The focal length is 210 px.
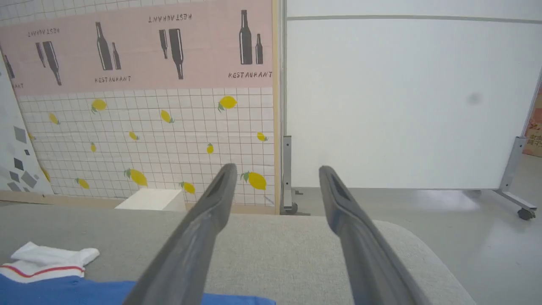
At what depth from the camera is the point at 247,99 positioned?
33.57 inches

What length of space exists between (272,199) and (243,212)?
0.163 metres

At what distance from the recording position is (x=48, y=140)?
100.8 cm

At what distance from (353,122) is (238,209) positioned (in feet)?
2.302

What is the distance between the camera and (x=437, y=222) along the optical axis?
1008mm

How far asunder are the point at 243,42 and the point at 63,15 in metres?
0.755

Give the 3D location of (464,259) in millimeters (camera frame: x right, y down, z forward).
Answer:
(756, 421, 788)

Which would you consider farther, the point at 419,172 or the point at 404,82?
the point at 419,172

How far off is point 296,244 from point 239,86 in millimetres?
652

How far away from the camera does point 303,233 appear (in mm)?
405

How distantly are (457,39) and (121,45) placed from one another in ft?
4.596

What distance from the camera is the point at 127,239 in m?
0.387

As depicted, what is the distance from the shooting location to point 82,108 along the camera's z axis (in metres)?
0.930

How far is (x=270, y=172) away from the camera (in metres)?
0.945

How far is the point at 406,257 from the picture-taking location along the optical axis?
34.6 centimetres

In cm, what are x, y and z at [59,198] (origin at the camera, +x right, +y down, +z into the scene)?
(-119.7, 26.2, 113.1)

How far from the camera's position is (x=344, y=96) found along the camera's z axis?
982mm

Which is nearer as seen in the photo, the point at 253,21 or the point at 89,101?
the point at 253,21

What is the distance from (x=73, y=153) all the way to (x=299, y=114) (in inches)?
45.26

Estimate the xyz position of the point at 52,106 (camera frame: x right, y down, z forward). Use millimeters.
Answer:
(-1029, -215, 940)

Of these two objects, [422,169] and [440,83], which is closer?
[440,83]
